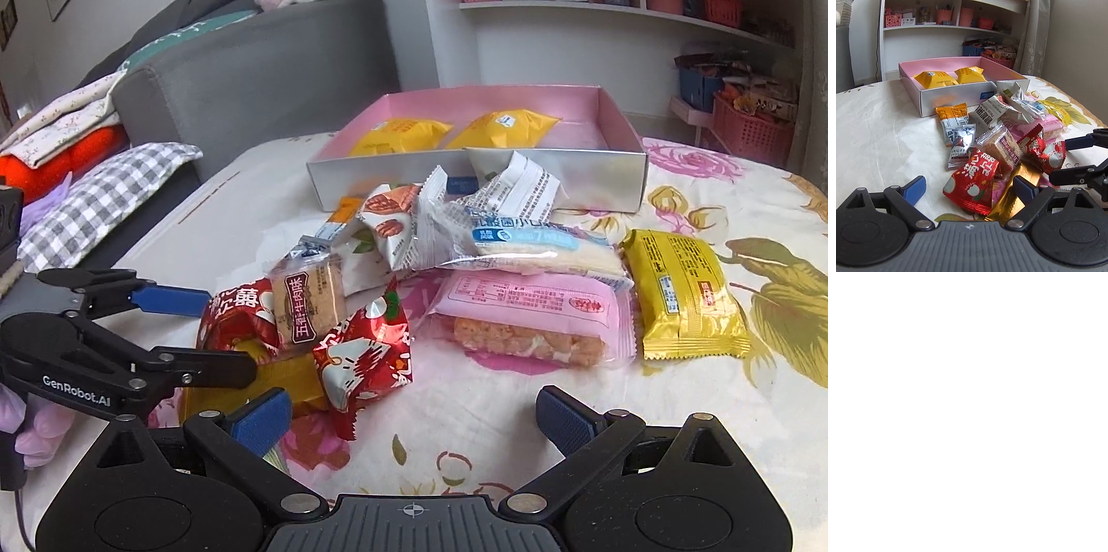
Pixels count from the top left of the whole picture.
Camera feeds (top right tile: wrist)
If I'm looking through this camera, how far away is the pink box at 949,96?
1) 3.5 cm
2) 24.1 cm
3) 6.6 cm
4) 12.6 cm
2) 24.1 cm
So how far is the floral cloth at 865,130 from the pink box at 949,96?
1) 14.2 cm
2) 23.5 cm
1) 14.2 cm
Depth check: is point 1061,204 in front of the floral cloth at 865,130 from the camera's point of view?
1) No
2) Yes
2) Yes
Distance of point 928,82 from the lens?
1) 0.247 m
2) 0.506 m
1) 0.247 m
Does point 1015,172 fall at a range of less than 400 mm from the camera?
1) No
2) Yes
2) Yes
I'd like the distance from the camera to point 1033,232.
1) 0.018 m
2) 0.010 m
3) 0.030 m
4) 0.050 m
4) 0.050 m
